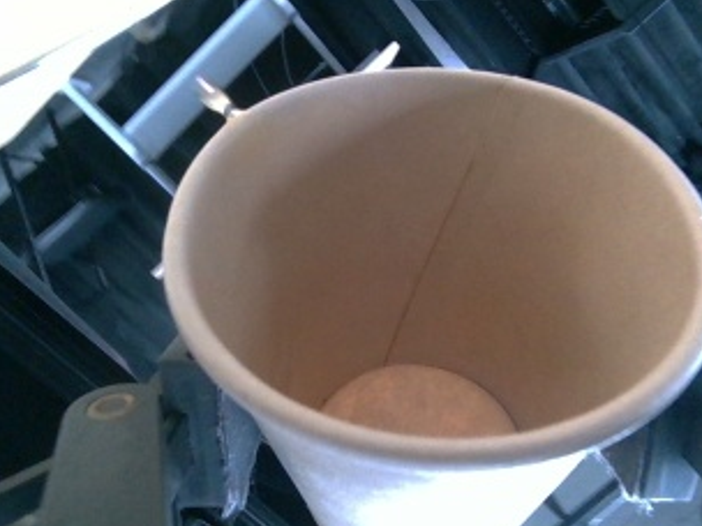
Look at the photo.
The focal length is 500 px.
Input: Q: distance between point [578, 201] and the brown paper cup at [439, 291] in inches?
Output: 2.4 inches
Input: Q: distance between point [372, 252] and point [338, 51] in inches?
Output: 78.0 inches
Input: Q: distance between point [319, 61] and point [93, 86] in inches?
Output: 35.8 inches
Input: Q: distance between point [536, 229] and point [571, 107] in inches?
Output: 1.1 inches
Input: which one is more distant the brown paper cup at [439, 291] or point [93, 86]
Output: point [93, 86]
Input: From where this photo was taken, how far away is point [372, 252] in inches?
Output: 5.2 inches
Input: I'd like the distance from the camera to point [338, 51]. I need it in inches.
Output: 76.3 inches
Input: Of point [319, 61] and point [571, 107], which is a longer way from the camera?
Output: point [319, 61]
